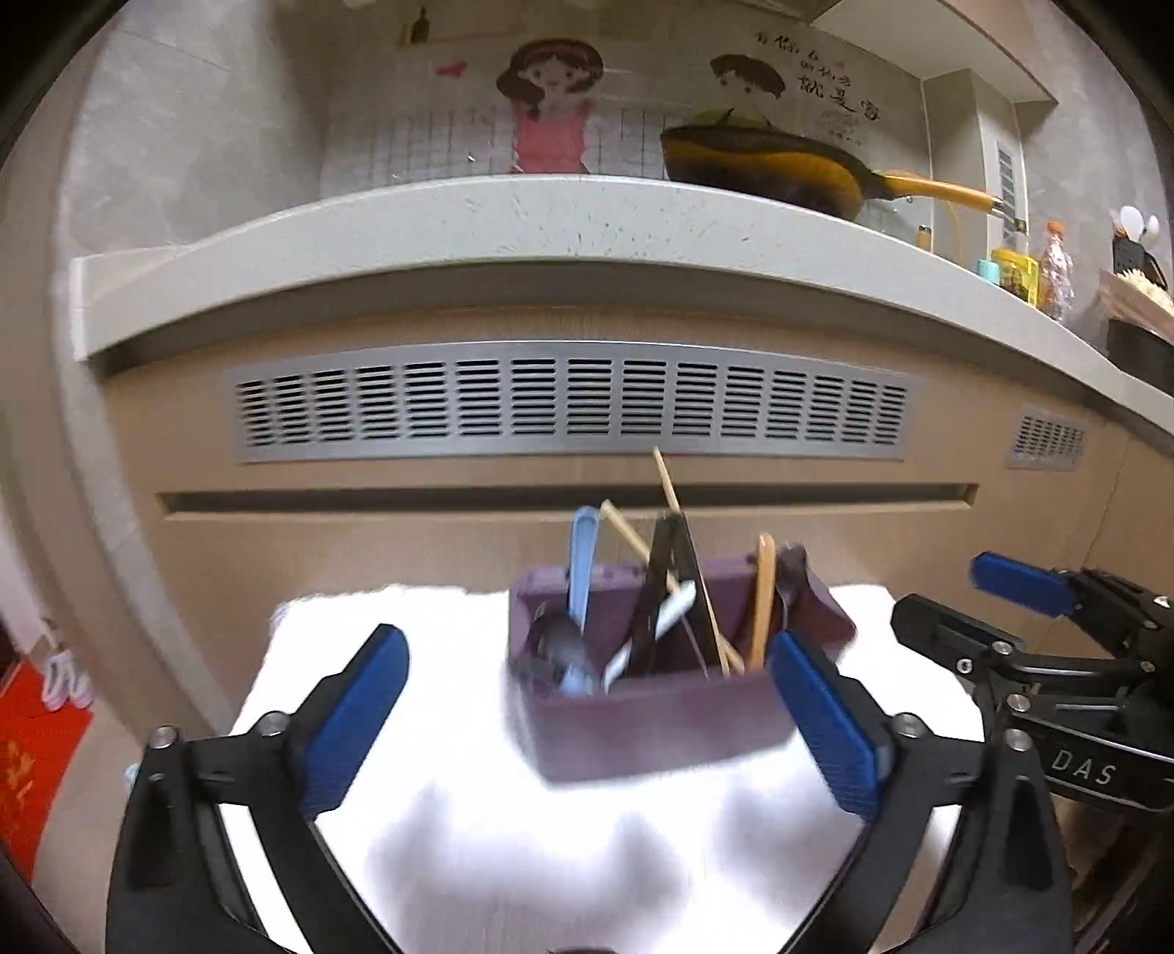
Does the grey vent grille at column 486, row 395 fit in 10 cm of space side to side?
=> yes
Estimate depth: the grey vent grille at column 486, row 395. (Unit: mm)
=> Somewhere near 298 mm.
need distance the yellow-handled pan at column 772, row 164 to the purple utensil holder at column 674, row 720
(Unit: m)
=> They're about 0.555 m apart.
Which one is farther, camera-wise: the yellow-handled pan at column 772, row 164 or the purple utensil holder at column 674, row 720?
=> The yellow-handled pan, I'd say.
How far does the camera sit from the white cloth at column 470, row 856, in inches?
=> Roughly 7.3 in.
